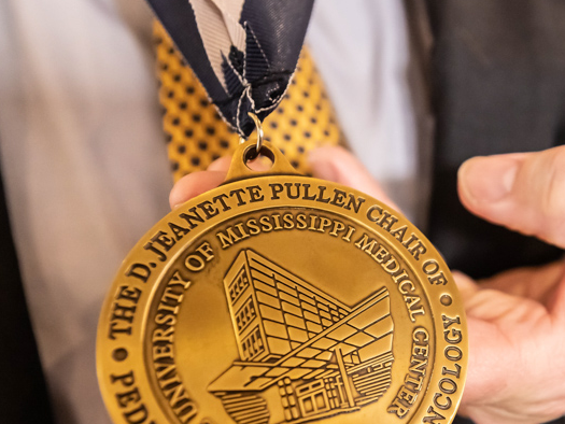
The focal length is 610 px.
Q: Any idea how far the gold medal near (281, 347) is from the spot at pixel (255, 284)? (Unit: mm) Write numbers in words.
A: fourteen millimetres
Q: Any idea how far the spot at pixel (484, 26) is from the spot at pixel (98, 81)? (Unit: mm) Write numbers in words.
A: one hundred twelve millimetres
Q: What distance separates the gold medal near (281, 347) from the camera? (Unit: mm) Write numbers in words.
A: one hundred twenty-five millimetres
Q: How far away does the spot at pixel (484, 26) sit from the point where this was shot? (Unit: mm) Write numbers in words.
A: one hundred eighty-one millimetres
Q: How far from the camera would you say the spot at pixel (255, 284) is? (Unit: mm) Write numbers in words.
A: one hundred twenty-seven millimetres
